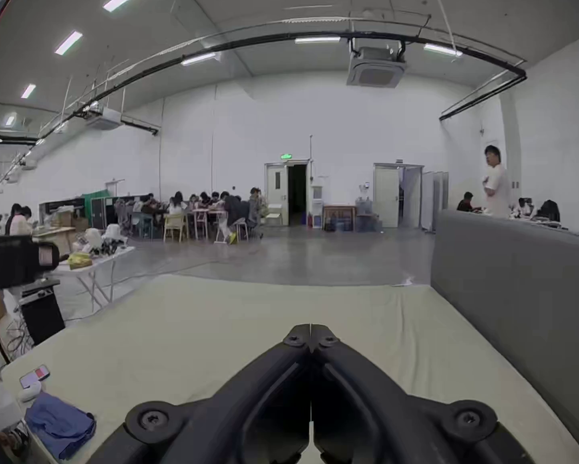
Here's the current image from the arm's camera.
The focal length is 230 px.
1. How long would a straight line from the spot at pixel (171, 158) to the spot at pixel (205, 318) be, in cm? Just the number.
837.1
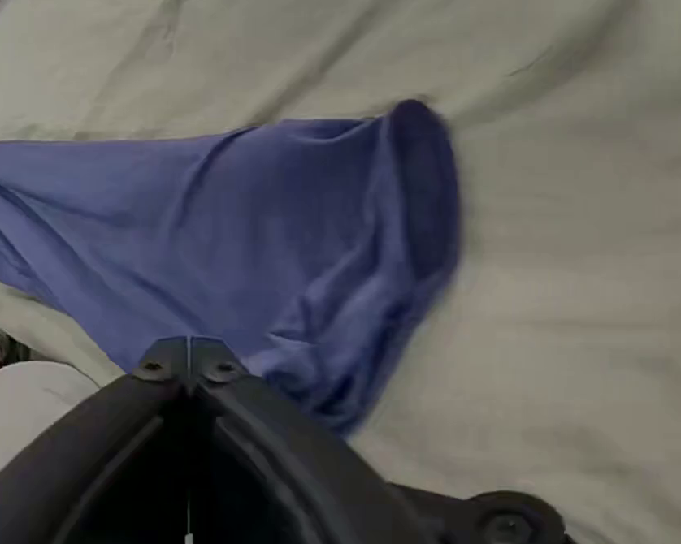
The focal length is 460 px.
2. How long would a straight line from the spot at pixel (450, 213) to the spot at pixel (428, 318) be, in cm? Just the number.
5.2
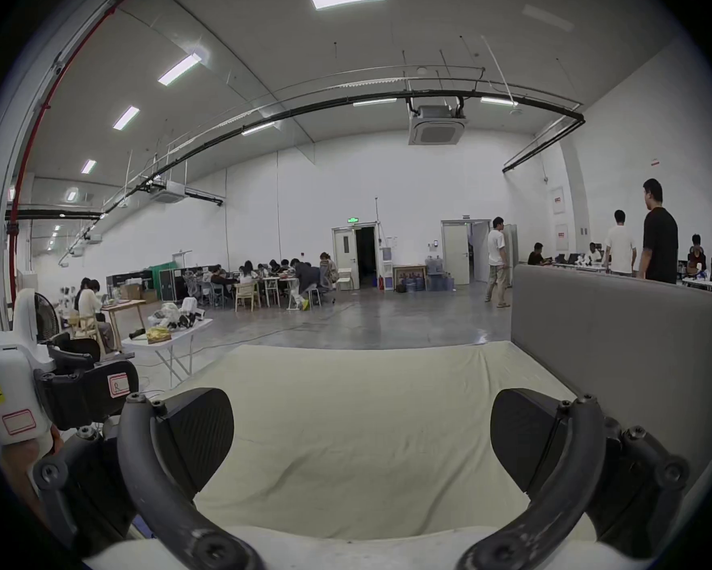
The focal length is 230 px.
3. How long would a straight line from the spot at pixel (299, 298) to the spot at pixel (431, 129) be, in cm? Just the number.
437.3
